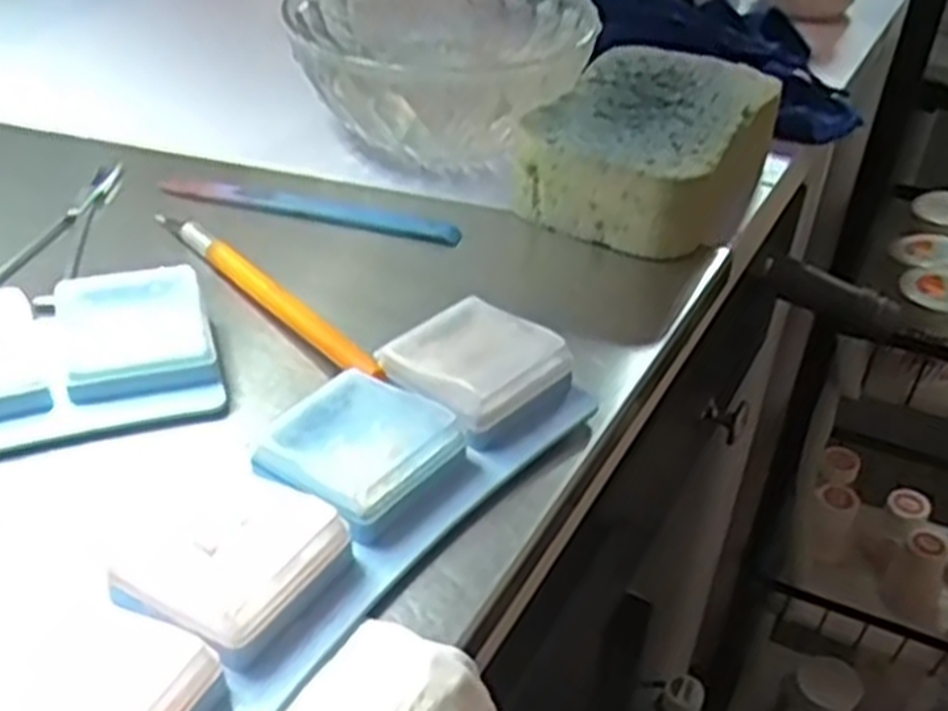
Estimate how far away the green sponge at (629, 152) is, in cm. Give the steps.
Endpoints: (512, 152), (768, 152)
Real size: about 10.0 cm
Size in pixels = 768 - 512 = 256 px
Focal length: about 1030 px
Depth = focal length * real size / size in pixels = 1030 * 10.0 / 256 = 40.2 cm
